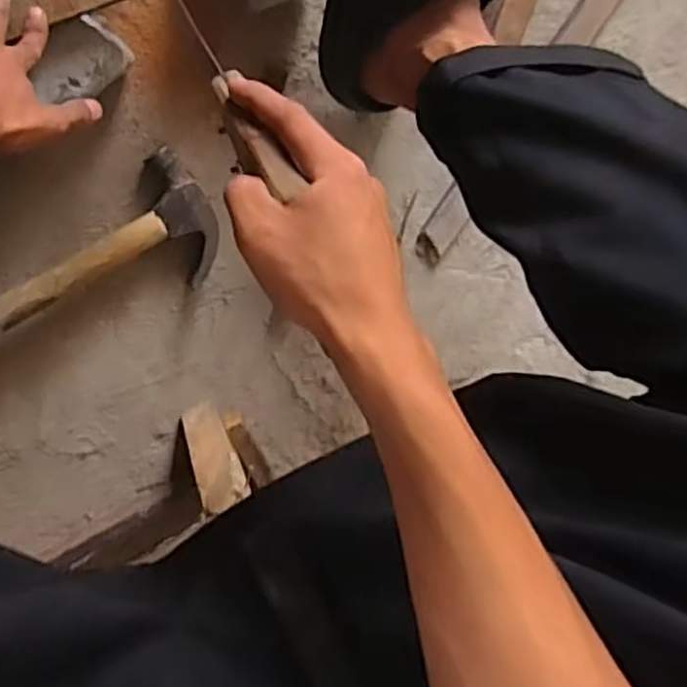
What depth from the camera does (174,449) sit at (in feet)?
2.407

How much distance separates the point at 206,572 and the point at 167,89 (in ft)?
1.370

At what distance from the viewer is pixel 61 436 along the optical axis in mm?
695

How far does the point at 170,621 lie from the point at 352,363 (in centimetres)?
18.0

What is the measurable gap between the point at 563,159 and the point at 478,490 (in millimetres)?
218

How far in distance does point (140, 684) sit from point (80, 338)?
0.353 metres

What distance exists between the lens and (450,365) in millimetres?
807

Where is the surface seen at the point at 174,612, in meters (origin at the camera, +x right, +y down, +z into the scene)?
(-0.094, 0.136, 0.415)

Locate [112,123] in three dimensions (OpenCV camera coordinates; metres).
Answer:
(-0.212, -0.200, 0.628)

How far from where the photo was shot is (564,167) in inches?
17.90

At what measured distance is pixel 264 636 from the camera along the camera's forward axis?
428 mm

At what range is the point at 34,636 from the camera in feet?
1.211

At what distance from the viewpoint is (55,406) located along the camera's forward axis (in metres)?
0.687

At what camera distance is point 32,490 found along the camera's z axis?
698mm

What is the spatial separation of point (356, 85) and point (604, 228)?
274 mm

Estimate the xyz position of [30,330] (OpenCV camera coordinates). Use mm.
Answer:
(-289, -12, 651)

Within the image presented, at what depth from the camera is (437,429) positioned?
1.104 feet
